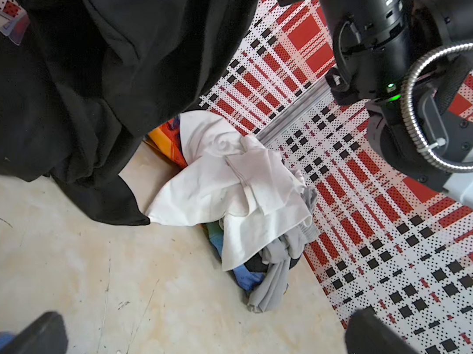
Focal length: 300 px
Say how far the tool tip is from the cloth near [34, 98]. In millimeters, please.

Distance is 218 mm.

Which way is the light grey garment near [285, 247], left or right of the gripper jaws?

Confirmed: right.

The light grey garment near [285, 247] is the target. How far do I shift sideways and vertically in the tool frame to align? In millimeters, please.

The gripper should go 129 mm to the right and 230 mm down.

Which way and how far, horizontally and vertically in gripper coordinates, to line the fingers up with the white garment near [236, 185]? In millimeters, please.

To line the gripper up with the white garment near [236, 185] in its own frame, it should move 55 mm to the right and 156 mm down.

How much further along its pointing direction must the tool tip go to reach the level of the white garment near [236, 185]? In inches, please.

About 13.4 in, forward only.

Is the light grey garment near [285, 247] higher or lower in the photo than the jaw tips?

The light grey garment near [285, 247] is higher in the photo.

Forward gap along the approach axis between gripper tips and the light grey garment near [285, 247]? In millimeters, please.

About 290 mm, forward only.

